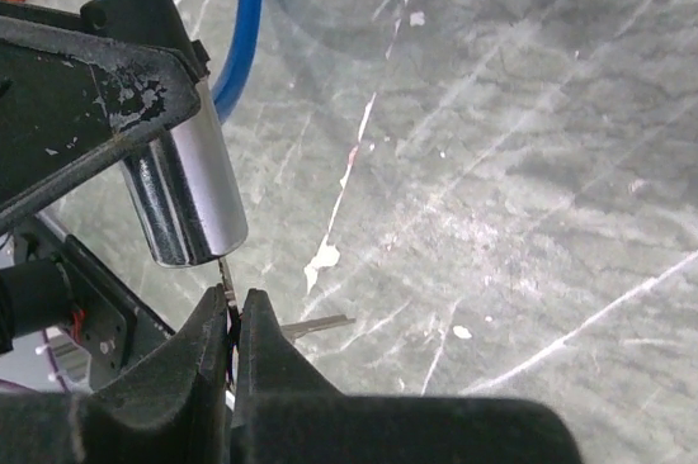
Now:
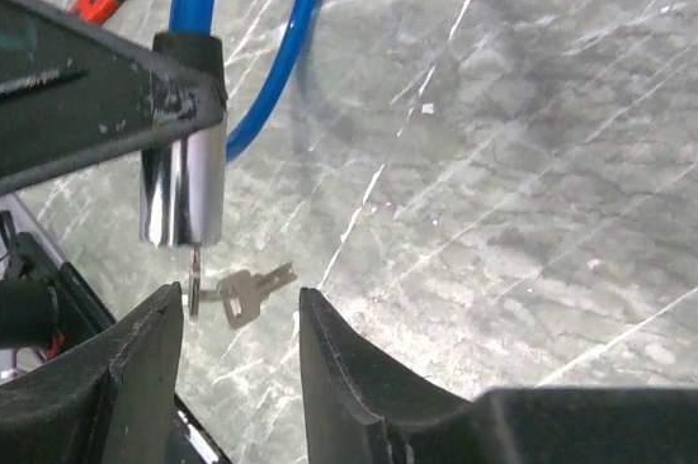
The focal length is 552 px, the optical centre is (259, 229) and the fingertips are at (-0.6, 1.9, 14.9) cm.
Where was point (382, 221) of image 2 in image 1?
[383, 159]
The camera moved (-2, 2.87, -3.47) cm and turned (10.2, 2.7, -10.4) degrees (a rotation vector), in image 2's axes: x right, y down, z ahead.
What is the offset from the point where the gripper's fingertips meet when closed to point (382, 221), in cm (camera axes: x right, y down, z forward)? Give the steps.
Same point in image 1: (383, 159)
Lens distortion: small
Corrected for the turn = (383, 159) rotated by (-10.2, -2.7, 10.4) degrees = (357, 278)
Disparity in y = 278 - 221 = 57 px
Pixels from centre = 278 - 229 = 49 px
Depth = (focal length × move down - pixels from centre × move ahead) / disparity = (552 × 2.87 - 49 × (-3.47)) / 57 = (1584.24 - (-170.03)) / 57 = 1754.27 / 57 = 30.8 cm
Right of the camera = (x - centre x) × depth / focal length = (382 - 259) × 30.8 / 552 = 6.9 cm
Down from the camera = (y - centre y) × depth / focal length = (221 - 229) × 30.8 / 552 = -0.4 cm
Offset = (right, down, depth) - fingertips = (6.9, -0.4, 30.8) - (-0.6, 1.9, 14.9) = (7.5, -2.3, 15.9) cm
Would the fingertips close on that exact spot? no
